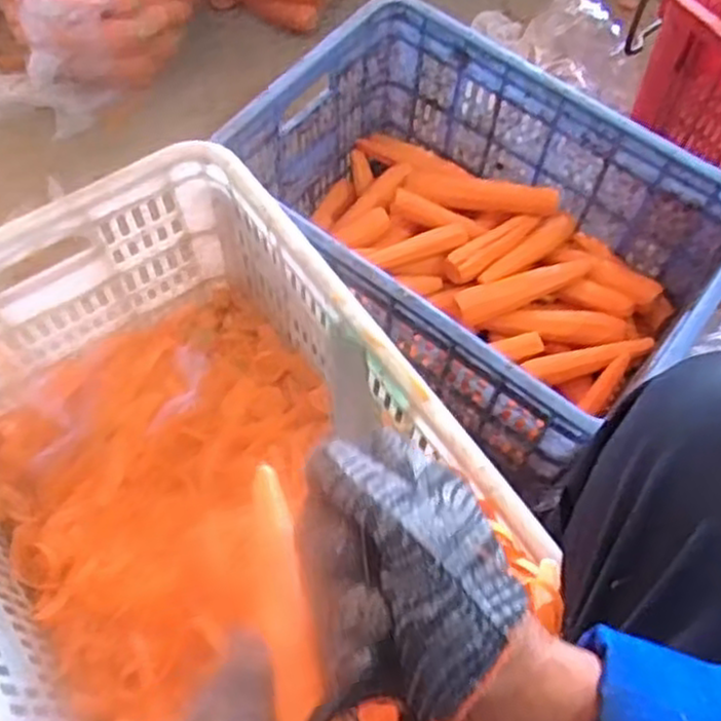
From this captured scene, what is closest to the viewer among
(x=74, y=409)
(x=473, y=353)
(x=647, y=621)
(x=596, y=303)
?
(x=647, y=621)

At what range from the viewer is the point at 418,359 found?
33.27 inches

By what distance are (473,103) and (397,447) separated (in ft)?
2.459

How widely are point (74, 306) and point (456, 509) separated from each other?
0.645 m

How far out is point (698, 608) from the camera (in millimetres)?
432

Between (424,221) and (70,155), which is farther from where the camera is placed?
(70,155)

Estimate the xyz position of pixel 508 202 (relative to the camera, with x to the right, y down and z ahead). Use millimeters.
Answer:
(195, -206, 1013)

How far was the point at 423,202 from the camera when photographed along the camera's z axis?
3.289 ft

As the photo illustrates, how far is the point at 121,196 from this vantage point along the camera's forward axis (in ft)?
2.538

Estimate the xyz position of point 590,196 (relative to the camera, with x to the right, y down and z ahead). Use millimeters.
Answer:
(291, -207, 978)

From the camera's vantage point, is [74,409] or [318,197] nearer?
[74,409]

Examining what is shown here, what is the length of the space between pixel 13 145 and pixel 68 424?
22.03 inches

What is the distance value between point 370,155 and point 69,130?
0.477 meters

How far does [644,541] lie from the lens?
449 millimetres

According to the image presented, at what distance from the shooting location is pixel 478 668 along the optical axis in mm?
302

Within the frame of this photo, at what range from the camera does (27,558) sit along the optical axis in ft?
2.607

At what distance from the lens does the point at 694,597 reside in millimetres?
435

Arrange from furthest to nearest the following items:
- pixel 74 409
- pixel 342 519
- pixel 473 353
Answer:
pixel 74 409 > pixel 473 353 > pixel 342 519

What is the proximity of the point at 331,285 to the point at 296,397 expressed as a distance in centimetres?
18.7

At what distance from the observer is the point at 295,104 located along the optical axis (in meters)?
0.932

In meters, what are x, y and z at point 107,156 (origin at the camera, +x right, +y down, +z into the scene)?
(-0.376, -0.302, 1.151)

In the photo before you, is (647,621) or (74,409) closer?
(647,621)

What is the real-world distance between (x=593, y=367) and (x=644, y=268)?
185 mm
